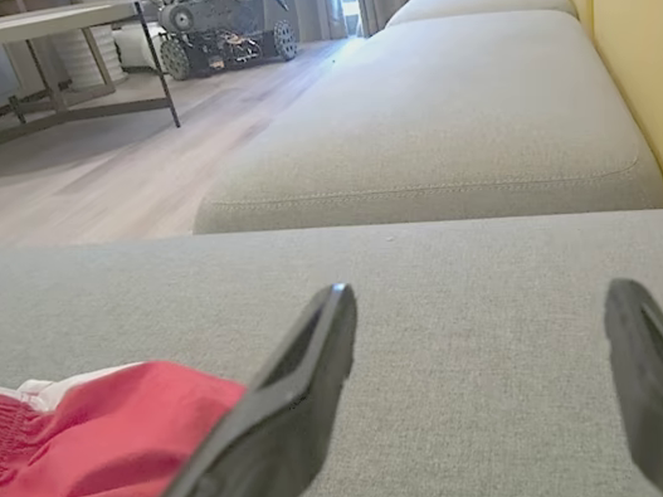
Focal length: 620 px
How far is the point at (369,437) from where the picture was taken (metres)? about 0.294 metres
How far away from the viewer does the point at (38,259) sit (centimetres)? about 61.9 centimetres
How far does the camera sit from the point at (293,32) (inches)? about 147.0 inches
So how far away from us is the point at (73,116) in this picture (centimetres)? about 276.6 centimetres
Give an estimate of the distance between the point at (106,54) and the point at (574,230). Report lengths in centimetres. about 354.5 centimetres
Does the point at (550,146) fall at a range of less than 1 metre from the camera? yes
